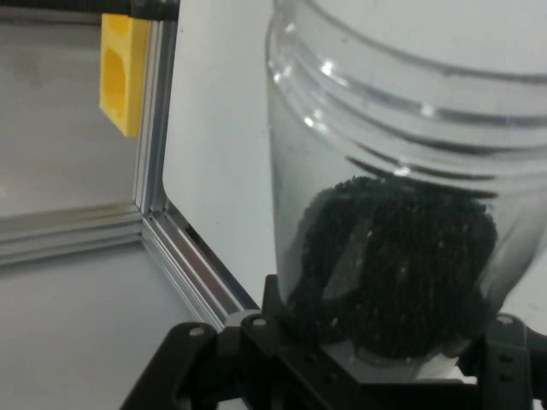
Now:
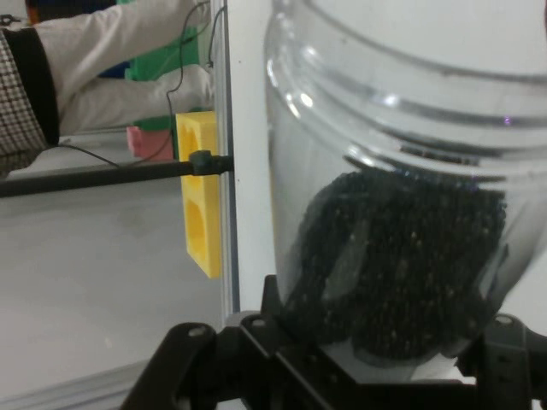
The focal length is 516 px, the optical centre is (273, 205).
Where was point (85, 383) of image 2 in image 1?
out of view
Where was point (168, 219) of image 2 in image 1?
[69, 74]
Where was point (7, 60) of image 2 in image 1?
out of view
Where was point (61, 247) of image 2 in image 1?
out of view
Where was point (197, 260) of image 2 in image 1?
[112, 117]
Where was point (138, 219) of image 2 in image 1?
[33, 67]
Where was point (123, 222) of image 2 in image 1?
[16, 67]
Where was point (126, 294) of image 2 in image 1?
[21, 144]
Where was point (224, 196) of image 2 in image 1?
[154, 49]
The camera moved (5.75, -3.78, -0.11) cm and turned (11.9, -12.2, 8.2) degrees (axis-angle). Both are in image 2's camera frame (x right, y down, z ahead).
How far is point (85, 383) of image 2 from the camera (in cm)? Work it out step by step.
Match in image 1: out of view, so can't triangulate
Depth ≈ 91.0 cm
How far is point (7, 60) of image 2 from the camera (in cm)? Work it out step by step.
Match in image 1: out of view, so can't triangulate
Depth ≈ 156.1 cm
